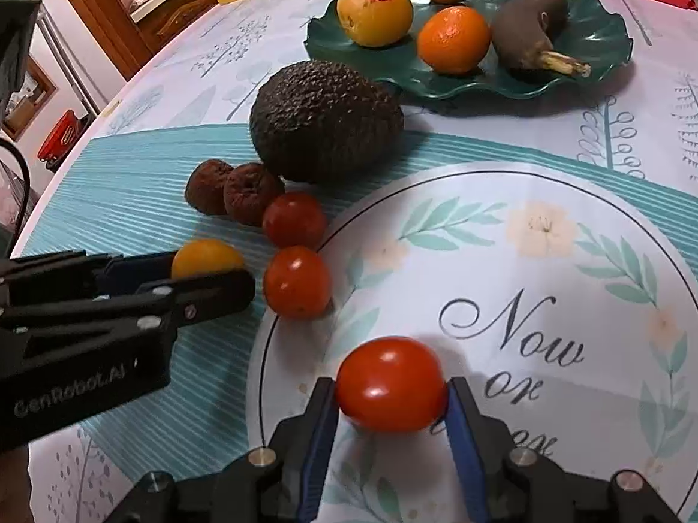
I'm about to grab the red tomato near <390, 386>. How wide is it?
Somewhere near 35 millimeters.
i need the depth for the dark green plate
Its depth is about 183 millimeters.
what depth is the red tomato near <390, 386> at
Its depth is about 106 millimeters.
